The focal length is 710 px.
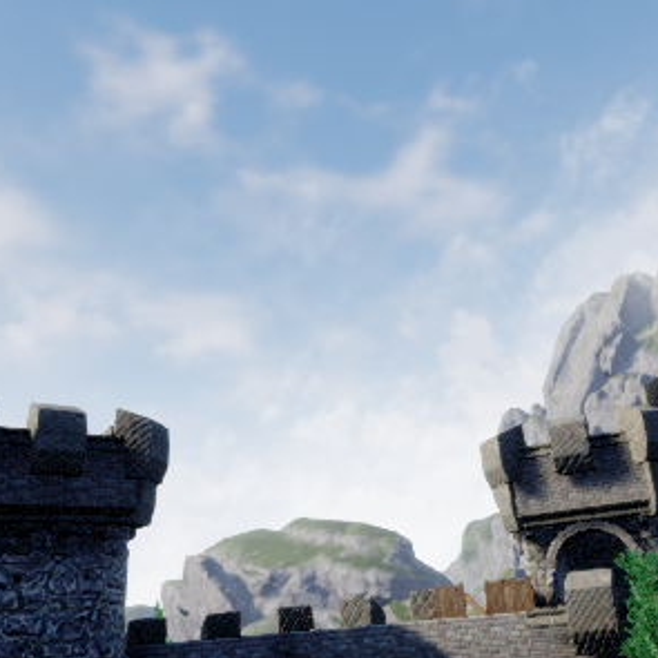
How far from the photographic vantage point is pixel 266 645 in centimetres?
2373

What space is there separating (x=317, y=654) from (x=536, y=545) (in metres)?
8.82

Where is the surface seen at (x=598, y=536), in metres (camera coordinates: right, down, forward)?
(11.28, 8.65, 28.50)

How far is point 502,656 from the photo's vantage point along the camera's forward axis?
68.1 feet

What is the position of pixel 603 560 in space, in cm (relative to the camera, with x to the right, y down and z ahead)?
(1133, 955, 2811)

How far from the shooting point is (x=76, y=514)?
20934 mm

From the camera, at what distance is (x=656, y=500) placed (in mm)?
23901

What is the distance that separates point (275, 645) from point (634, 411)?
15.0m

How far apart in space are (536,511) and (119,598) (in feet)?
48.0

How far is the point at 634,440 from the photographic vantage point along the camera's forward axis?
2477 cm

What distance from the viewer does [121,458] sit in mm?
22128

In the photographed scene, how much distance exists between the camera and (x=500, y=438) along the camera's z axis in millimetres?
26769

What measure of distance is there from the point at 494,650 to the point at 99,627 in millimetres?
11584

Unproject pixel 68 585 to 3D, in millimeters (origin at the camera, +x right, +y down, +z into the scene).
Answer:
(-7265, 7290, 20456)

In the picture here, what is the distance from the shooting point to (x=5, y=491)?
65.8ft

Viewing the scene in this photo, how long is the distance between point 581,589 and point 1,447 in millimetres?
16898

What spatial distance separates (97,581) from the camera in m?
20.9
